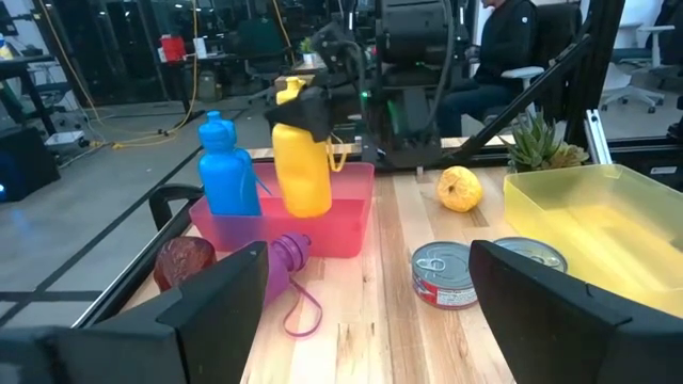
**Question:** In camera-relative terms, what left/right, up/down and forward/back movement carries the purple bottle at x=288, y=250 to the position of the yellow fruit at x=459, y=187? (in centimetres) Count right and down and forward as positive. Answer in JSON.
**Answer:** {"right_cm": 24.7, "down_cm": -7.8, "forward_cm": 12.7}

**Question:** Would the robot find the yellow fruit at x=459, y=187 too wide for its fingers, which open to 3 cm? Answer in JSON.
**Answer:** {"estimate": true}

